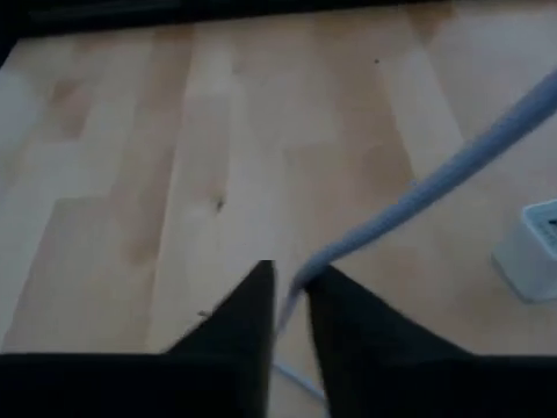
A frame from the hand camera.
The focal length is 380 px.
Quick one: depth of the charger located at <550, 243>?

It's roughly 18.8 cm from the lens.

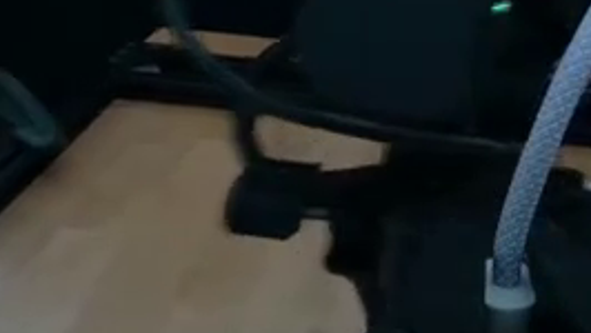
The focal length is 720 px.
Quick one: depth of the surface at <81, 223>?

It's roughly 47.2 cm from the lens.

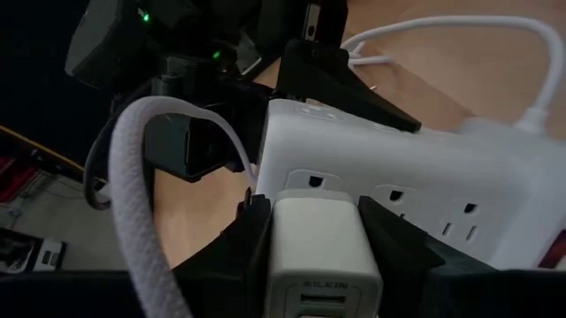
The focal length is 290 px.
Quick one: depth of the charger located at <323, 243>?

It's roughly 7.6 cm from the lens.

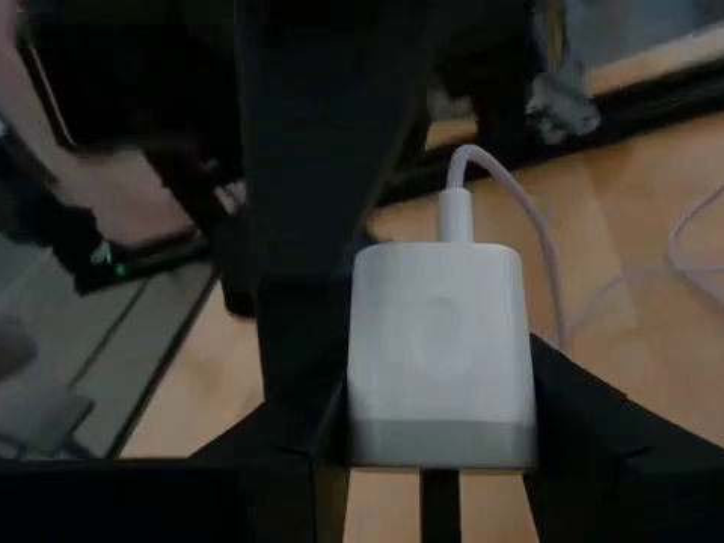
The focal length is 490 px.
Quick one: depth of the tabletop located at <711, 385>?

It's roughly 24.6 cm from the lens.

